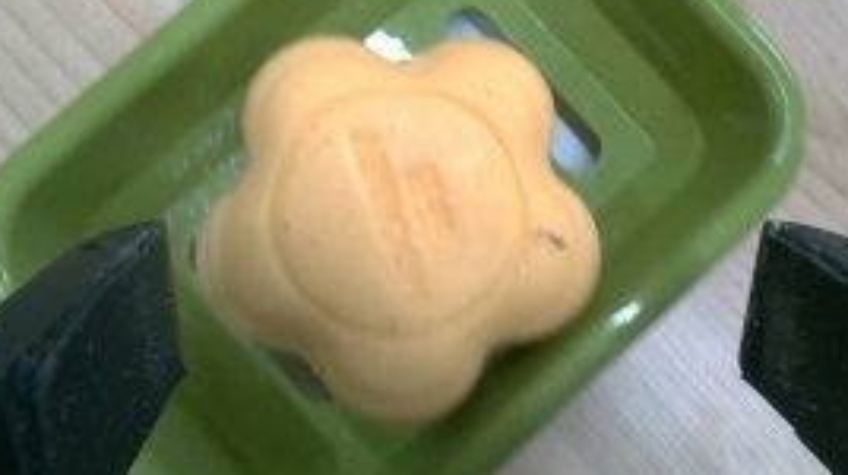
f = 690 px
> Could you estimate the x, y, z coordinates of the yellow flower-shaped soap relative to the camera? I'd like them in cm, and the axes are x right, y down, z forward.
(-0.4, 0.2, 10.2)
